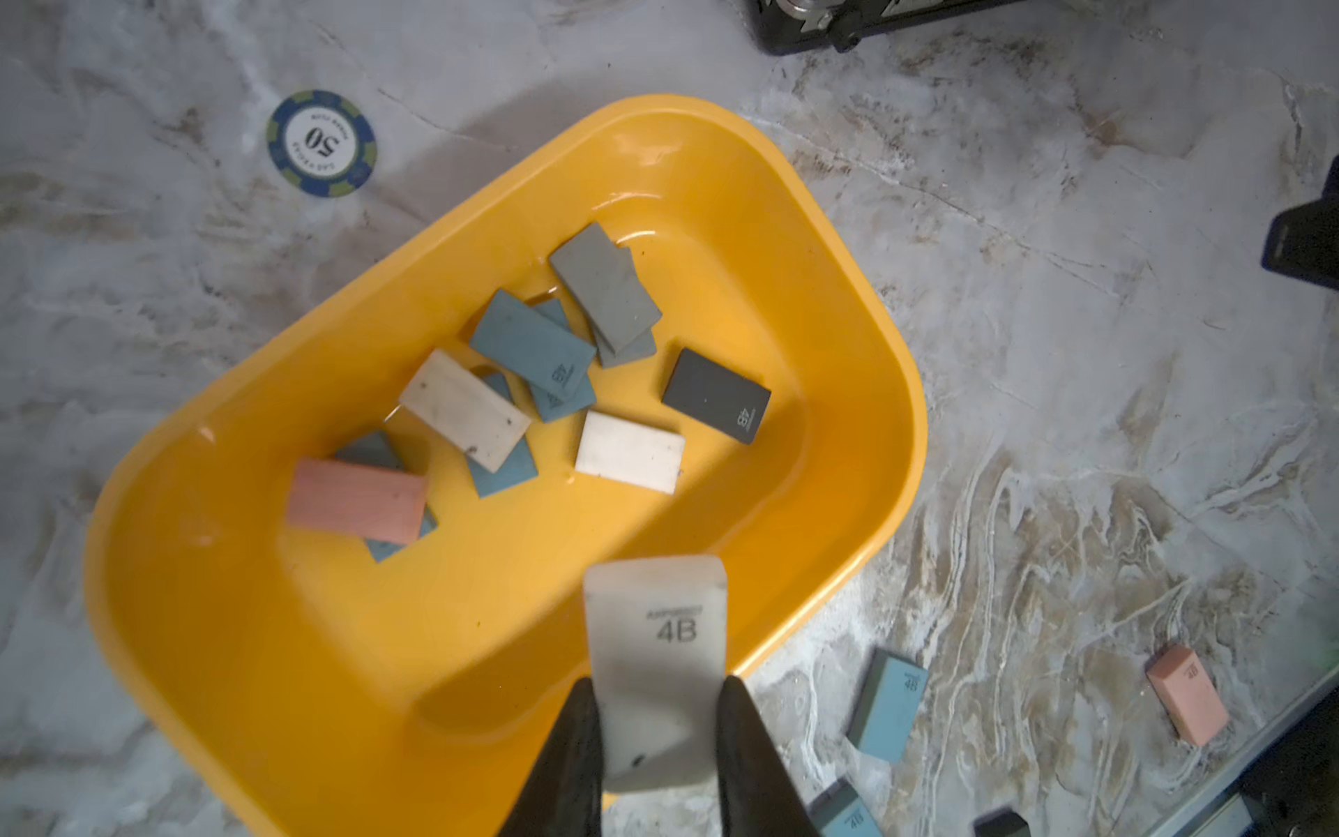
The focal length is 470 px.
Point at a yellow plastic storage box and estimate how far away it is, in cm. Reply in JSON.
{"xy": [834, 328], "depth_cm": 18.3}
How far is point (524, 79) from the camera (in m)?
0.207
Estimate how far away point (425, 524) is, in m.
0.189
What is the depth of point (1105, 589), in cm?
25.6
